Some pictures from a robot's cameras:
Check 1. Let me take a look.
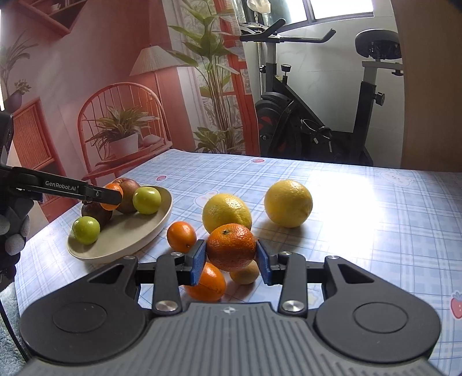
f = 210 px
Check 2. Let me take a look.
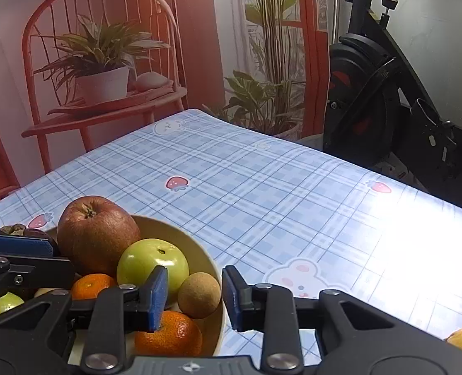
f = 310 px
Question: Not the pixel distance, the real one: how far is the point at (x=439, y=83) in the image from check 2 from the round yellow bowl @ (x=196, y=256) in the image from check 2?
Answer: They're about 46.8 inches apart.

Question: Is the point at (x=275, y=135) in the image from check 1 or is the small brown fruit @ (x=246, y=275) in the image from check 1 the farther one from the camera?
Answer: It's the point at (x=275, y=135) in the image from check 1.

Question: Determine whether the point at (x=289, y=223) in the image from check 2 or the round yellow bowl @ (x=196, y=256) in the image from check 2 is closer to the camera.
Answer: That would be the round yellow bowl @ (x=196, y=256) in the image from check 2.

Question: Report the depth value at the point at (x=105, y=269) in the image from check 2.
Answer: I'd say 7.5 inches.

